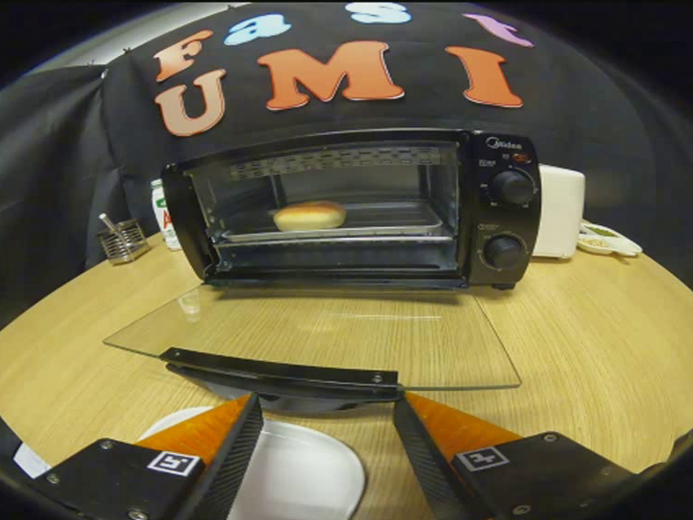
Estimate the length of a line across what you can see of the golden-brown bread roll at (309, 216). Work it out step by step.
Real size ≈ 7.9 cm
Edges: (273, 220), (345, 213)
Size in the image = √((345 − 273)² + (220 − 213)²) = 72 px
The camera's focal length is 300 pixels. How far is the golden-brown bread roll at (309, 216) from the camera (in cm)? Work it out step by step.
Distance = focal length × real size / size in the image = 300 × 7.9 / 72 = 32.9 cm
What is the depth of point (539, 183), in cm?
17.6
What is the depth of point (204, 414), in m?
0.117
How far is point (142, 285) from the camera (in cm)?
44.0
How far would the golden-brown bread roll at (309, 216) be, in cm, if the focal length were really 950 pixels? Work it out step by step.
Distance = focal length × real size / size in the image = 950 × 7.9 / 72 = 104.2 cm
